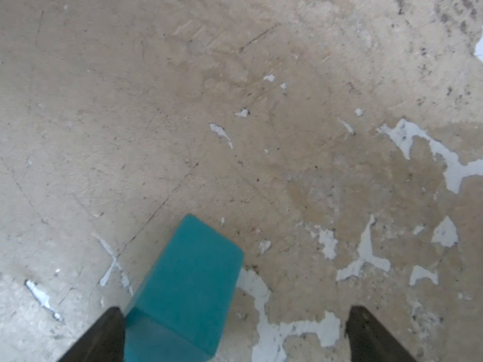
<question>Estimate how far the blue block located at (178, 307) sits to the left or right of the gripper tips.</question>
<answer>1.7 cm left</answer>
